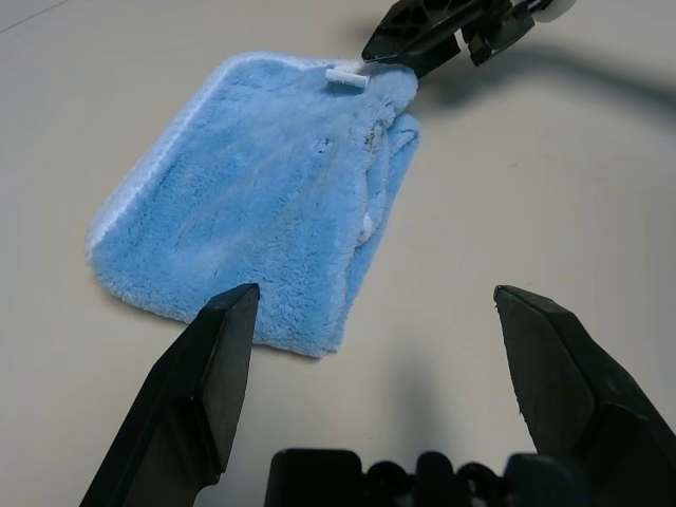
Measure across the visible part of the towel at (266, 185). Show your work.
Actual span ≈ 12.2 cm
Edge pixels: (156, 143), (383, 230)
Apparent span = sqrt((383 - 156)^2 + (230 - 143)^2) = 243 px
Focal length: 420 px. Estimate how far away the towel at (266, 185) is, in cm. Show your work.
Depth = focal length * actual span / apparent span = 420 * 12.2 / 243 = 21.1 cm
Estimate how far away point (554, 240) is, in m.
0.21
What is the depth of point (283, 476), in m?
0.06
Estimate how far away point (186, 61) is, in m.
0.29
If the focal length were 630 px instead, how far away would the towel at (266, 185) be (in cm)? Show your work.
Depth = focal length * actual span / apparent span = 630 * 12.2 / 243 = 31.6 cm
